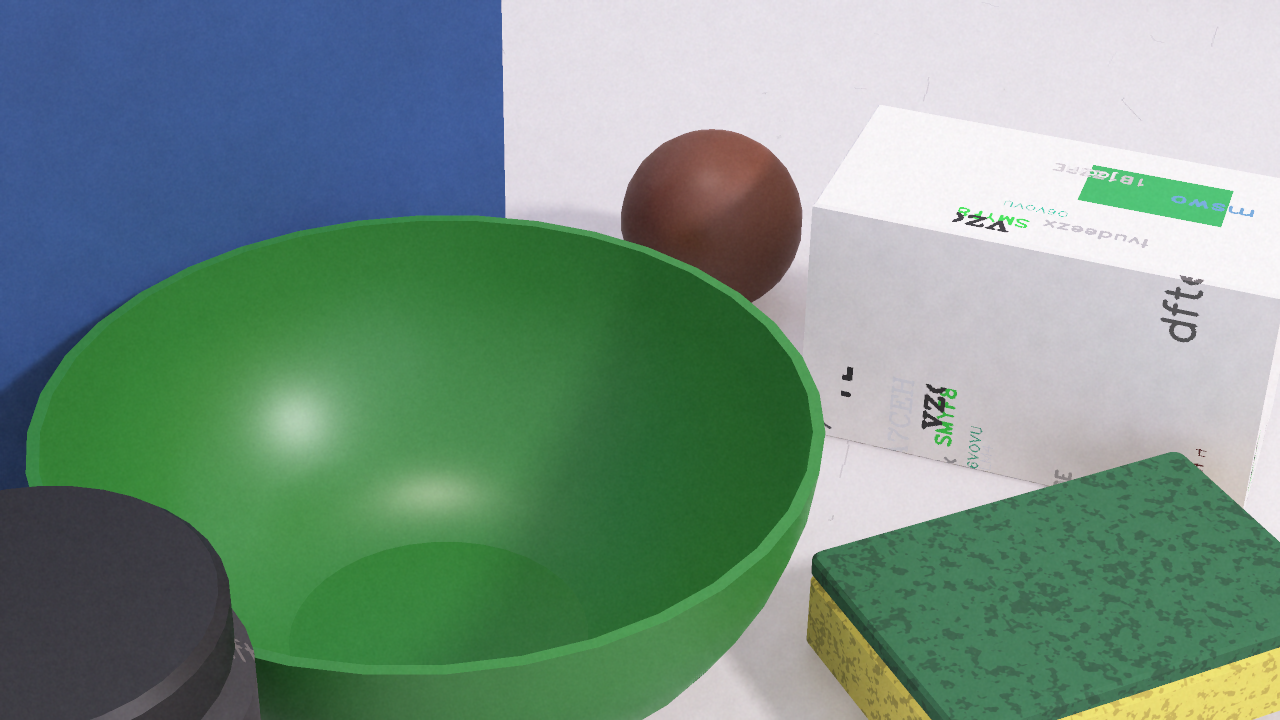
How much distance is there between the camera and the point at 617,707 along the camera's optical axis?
20.09 inches

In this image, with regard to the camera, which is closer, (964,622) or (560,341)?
(964,622)

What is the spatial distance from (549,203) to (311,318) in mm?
171

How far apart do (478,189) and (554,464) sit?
0.302 ft

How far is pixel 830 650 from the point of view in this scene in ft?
1.93

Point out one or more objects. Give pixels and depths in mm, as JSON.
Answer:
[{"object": "box", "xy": [1043, 302], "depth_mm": 630}, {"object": "ball", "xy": [717, 209], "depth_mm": 699}]

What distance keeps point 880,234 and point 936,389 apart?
5.0 centimetres

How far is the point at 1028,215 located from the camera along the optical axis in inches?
25.06

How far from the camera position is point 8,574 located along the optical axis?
1.401ft

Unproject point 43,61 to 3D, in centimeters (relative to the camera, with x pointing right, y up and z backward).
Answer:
(-14.3, 7.1, -55.7)

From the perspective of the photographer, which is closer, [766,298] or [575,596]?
[575,596]

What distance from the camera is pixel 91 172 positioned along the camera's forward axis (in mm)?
581

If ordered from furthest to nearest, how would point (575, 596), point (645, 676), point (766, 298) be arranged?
point (766, 298) > point (575, 596) > point (645, 676)

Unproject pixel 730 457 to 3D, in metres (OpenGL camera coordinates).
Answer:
(0.024, -0.025, -0.606)

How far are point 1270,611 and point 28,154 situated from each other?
32.3 cm

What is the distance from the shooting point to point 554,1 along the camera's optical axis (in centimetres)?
92.7

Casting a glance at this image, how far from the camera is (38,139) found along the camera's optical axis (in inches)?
22.28

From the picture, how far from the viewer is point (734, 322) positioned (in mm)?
606
